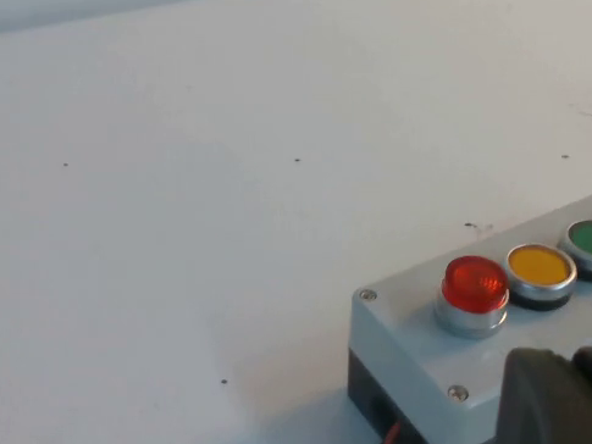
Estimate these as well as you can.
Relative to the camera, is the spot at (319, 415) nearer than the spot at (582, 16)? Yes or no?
Yes
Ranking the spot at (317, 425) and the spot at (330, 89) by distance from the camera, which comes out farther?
spot at (330, 89)
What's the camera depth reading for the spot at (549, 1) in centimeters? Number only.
67.9
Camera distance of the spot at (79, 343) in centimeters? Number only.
37.8
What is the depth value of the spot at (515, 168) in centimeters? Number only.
48.9
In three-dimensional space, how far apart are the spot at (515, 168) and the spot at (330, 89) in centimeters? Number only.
15.6
